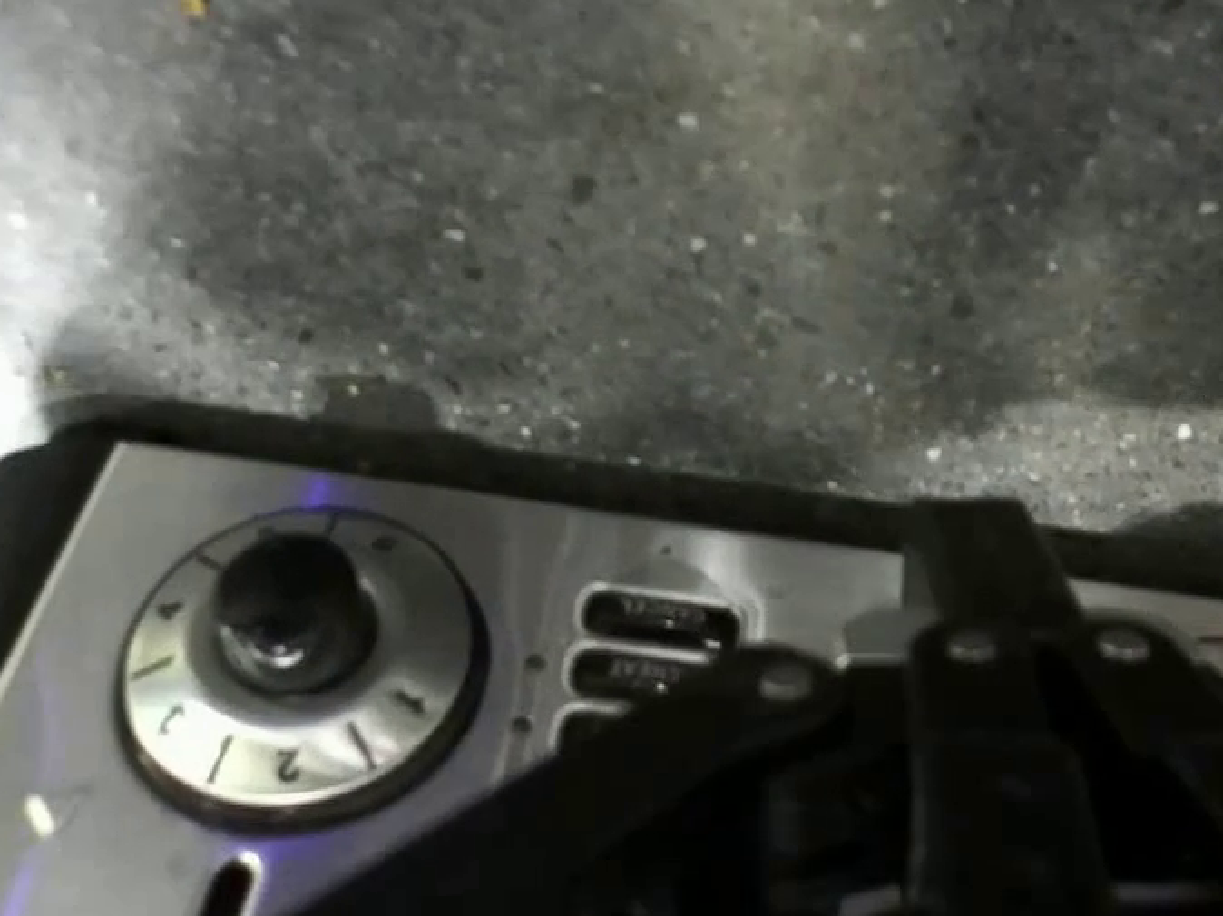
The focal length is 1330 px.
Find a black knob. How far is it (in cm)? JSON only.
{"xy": [294, 610], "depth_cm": 17.4}
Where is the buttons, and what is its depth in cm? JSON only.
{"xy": [657, 621], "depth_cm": 20.7}
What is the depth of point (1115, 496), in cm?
22.4
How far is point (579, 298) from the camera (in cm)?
19.7
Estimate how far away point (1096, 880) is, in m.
0.088
